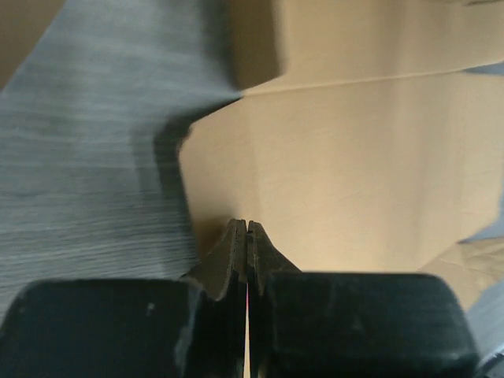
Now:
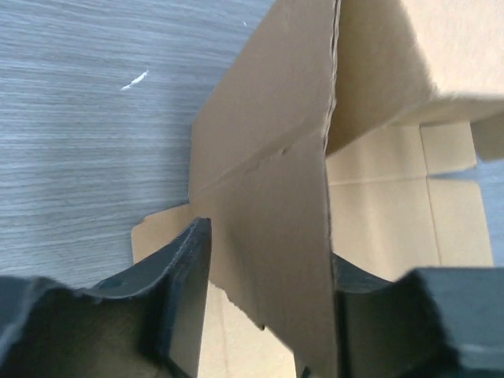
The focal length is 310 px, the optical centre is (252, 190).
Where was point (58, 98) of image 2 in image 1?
out of view
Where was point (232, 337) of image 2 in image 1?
hidden
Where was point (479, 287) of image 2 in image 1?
on the gripper
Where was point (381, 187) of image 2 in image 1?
[432, 153]
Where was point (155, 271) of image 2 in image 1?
on the gripper
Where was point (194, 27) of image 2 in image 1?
out of view
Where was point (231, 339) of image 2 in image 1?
hidden
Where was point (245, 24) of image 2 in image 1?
out of view
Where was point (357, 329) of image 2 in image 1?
on the gripper
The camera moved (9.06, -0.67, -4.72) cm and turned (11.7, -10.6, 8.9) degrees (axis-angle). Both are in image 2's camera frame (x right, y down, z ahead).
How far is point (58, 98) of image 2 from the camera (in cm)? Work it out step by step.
Match in image 1: out of view, so can't triangulate
Depth ≈ 20.4 cm
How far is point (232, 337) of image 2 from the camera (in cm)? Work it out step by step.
Match in image 1: hidden, so can't triangulate
Depth ≈ 22.9 cm
